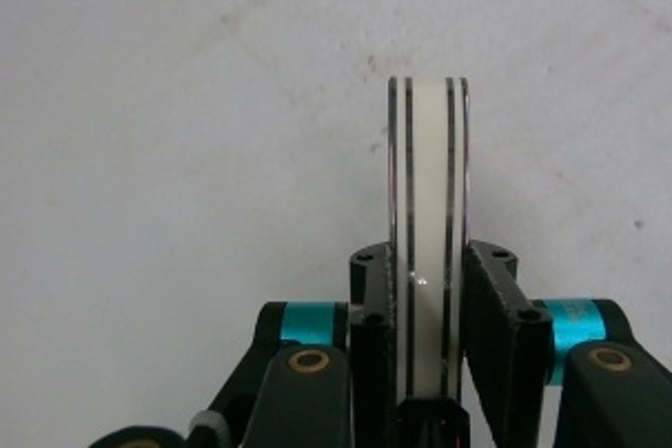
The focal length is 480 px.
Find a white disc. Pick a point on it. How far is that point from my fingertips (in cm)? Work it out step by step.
Where the fingertips would meet: at (417, 302), depth ≈ 11.2 cm
White disc: at (426, 269), depth ≈ 9.6 cm
Ahead = object depth - fingertip depth = 9.6 - 11.2 = -1.6 cm
Right of the fingertips ≈ 0.1 cm
Down from the fingertips ≈ -0.8 cm
Total distance = √(ahead² + right² + down²) = √((-1.6)² + 0.1² + (-0.8)²) = 1.8 cm
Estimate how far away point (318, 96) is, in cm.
17.9
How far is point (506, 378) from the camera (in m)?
0.079
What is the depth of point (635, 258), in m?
0.136
